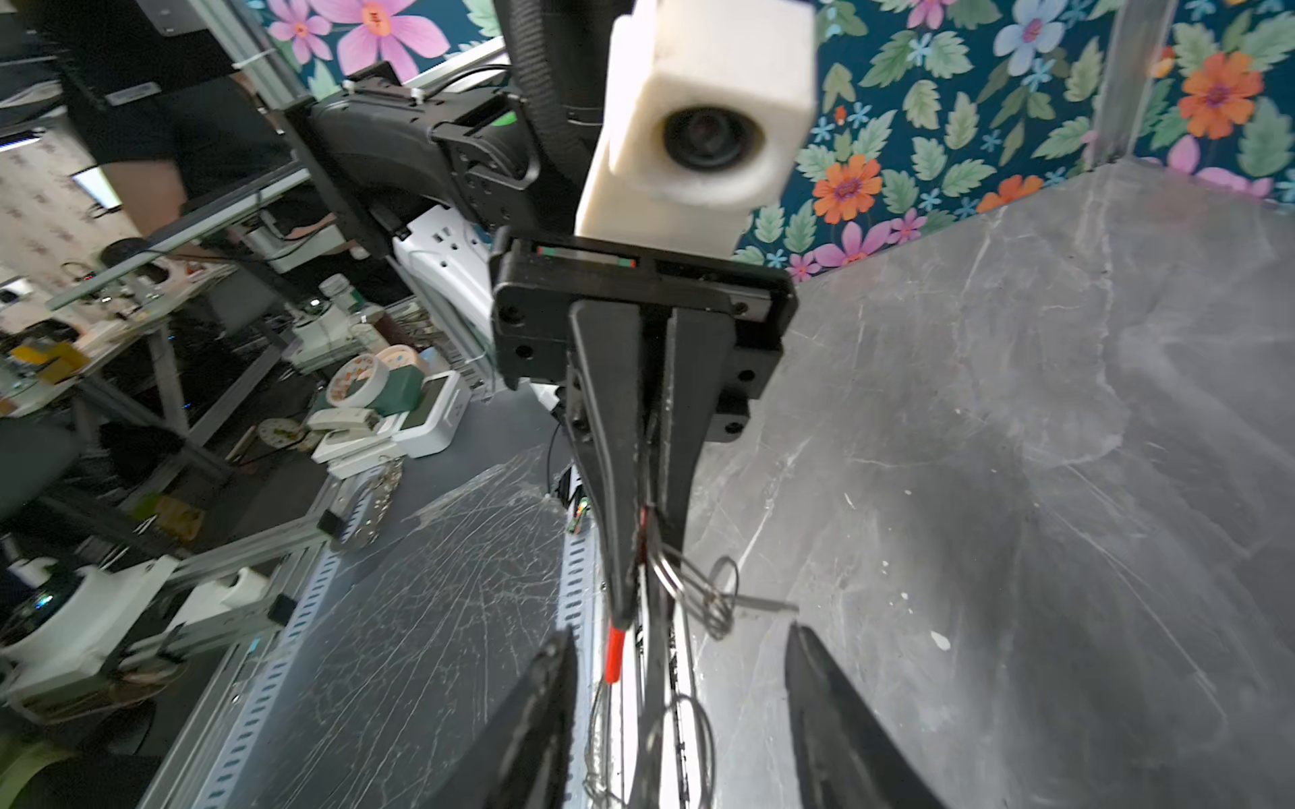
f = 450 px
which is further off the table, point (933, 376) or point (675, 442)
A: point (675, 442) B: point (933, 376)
A
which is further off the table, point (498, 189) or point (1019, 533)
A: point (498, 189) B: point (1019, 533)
A
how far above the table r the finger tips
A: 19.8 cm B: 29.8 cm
B
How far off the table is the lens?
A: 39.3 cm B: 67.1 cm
A
